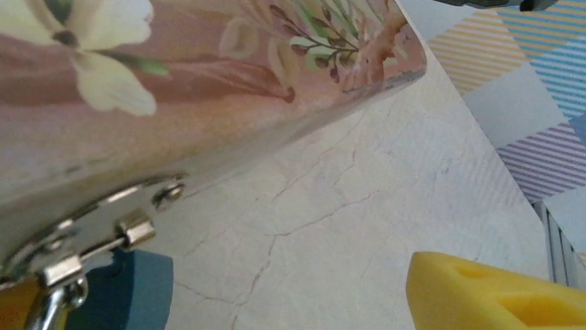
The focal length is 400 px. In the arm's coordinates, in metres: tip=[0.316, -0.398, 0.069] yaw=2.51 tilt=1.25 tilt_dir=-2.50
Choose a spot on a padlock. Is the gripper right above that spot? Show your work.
Padlock: at (132, 304)
Where the gripper would land: (158, 313)
Gap right in the picture ≈ -0.022 m
Gap up in the picture ≈ -0.007 m, after correcting for the viewing angle (in raw pixels, the point is above the landing spot)
Picture right, in the arm's axes = (cos(yaw), sin(yaw)) = (cos(2.51), sin(2.51)) = (-0.807, 0.590)
Picture up, in the arm's axes = (-sin(yaw), cos(yaw)) = (-0.590, -0.807)
Move = gap right * picture right + gap up * picture up = -0.022 * (-0.807, 0.590) + (-0.007) * (-0.590, -0.807) = (0.022, -0.007) m
Target = tip + move = (0.316, -0.398) + (0.022, -0.007) = (0.338, -0.405) m
Length of the move = sqrt(0.022^2 + (-0.007)^2) = 0.023 m
Lined up (within 0.02 m)? 0.023 >= 0.02, so no
